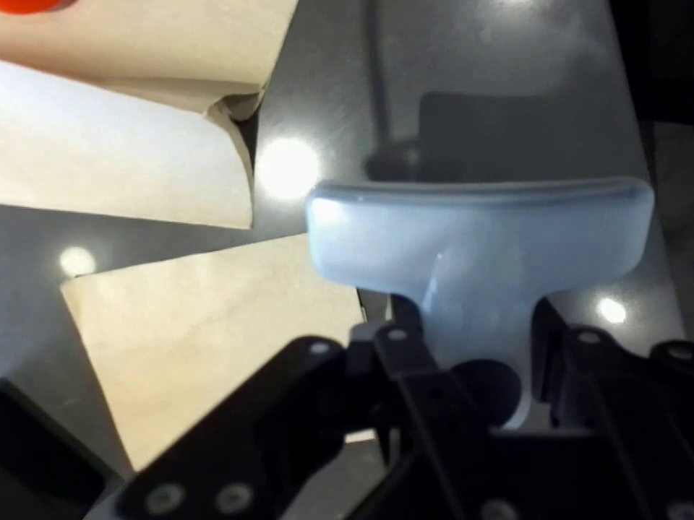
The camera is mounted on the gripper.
Input: What is the depth value of the clip at (481, 238)? Use centimeters. No need to be exact. Number only.
Output: 13
Input: Please report the distance between the lens and the spot at pixel (322, 324). Use centimeters. No need to be exact. Number only.
Output: 30
Input: i need the depth for the spot at pixel (558, 416)
Use centimeters. No need to be exact. Number only.
Output: 13
